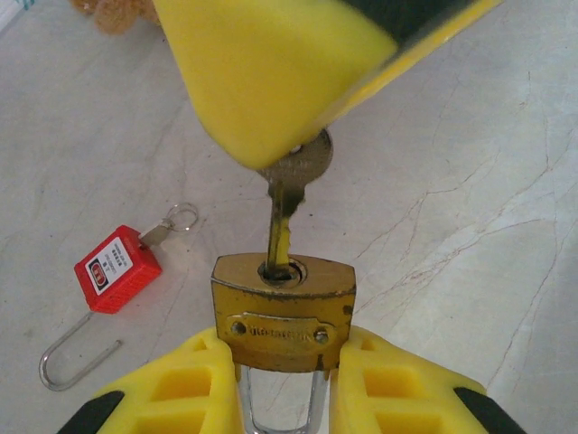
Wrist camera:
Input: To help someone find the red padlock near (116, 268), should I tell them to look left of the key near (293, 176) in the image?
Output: yes
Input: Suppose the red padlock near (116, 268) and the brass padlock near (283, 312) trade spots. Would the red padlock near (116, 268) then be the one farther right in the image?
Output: yes
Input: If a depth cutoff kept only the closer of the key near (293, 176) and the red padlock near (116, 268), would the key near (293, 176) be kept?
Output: yes
